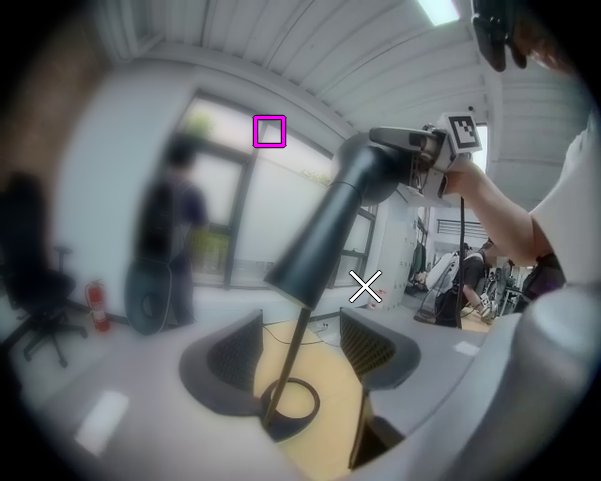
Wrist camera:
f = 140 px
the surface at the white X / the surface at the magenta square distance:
3.13 metres
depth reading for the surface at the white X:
2.66 metres
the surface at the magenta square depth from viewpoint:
1.55 metres
